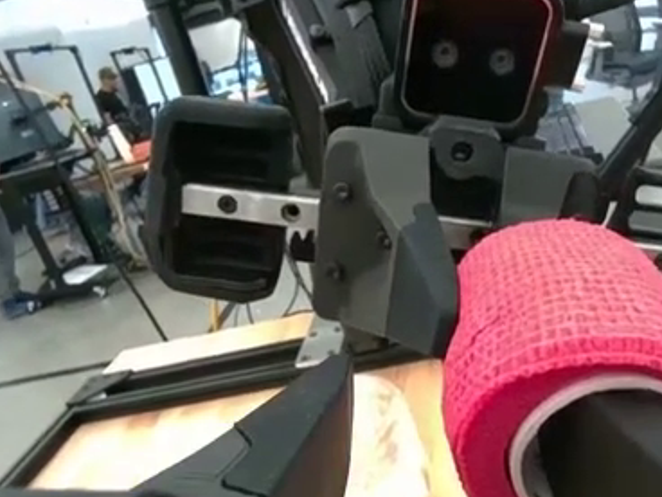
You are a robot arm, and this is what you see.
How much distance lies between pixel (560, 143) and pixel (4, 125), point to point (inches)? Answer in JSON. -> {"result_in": 155.6}
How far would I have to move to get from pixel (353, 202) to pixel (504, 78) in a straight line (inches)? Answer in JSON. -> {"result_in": 2.8}
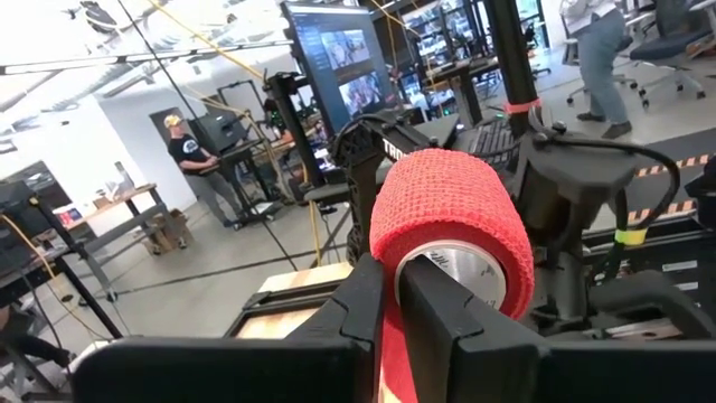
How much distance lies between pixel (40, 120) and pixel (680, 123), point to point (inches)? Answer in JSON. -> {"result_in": 258.9}
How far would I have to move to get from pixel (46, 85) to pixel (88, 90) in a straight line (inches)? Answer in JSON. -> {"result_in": 17.1}
